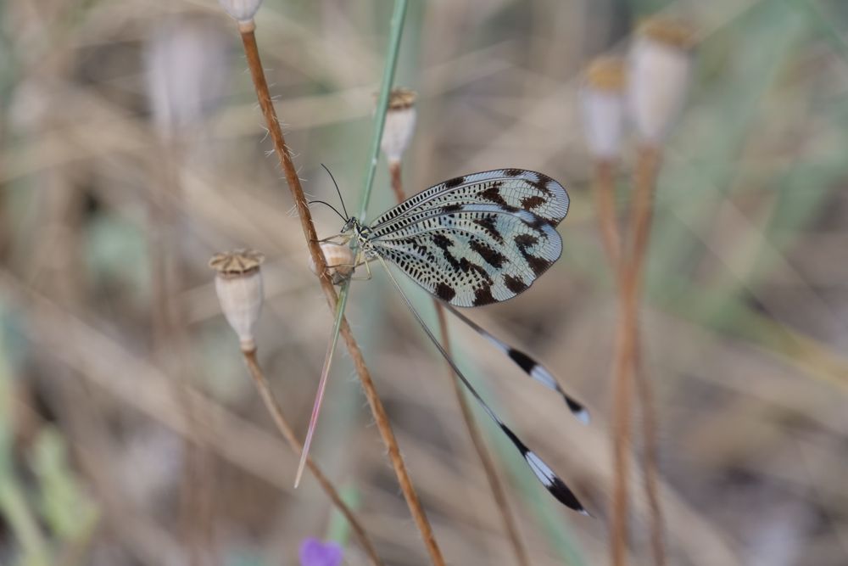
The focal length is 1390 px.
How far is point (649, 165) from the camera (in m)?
0.198
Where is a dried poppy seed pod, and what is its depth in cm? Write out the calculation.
Position in the image: (659, 76)
Edge pixels: (649, 142), (667, 19)
Size in the image = √((667 - 649)² + (142 - 19)²) = 124 px
Real size ≈ 1.8 cm
Distance from the camera = focal length · real size / size in the image = 1390 · 1.8 / 124 = 20.2 cm
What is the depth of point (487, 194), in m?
0.180
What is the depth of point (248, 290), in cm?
17.1
